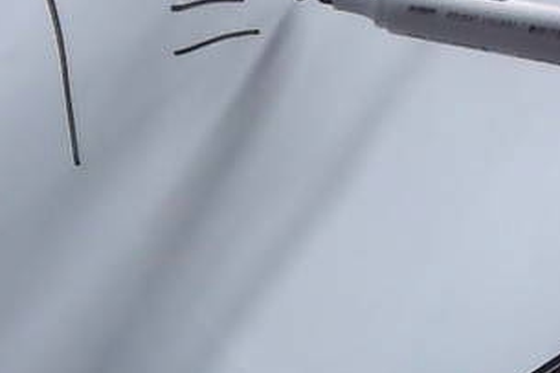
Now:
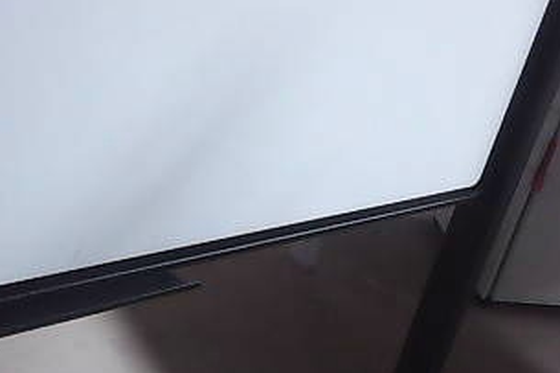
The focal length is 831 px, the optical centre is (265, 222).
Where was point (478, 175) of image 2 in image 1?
out of view
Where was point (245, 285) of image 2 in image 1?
hidden
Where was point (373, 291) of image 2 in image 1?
out of view
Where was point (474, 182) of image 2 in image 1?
out of view
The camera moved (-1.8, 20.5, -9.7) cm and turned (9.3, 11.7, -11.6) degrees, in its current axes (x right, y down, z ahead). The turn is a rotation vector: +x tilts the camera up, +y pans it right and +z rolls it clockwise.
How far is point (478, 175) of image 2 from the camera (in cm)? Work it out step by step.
Same point in image 1: out of view, so can't triangulate
Depth ≈ 71.2 cm
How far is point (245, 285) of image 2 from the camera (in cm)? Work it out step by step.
Same point in image 1: hidden, so can't triangulate
Depth ≈ 170.9 cm
